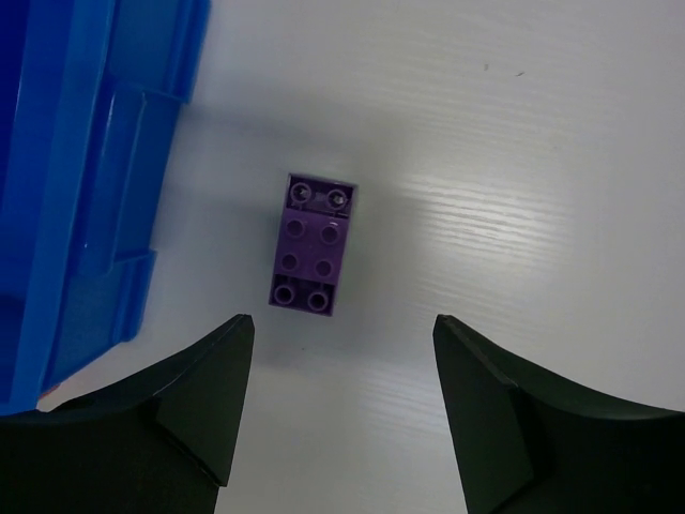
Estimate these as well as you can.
**Question:** The blue tray @ column 101, row 72 won't move. To reach it, does the purple lego @ column 317, row 209 go up or down in the image?
**Answer:** up

**Question:** What is the depth of the blue tray @ column 101, row 72 relative to the purple lego @ column 317, row 209, as seen from the camera: closer or farther?
**Answer:** closer

**Question:** Imagine someone sliding the blue tray @ column 101, row 72 over to the purple lego @ column 317, row 209. Right or left, in the image?
**Answer:** right

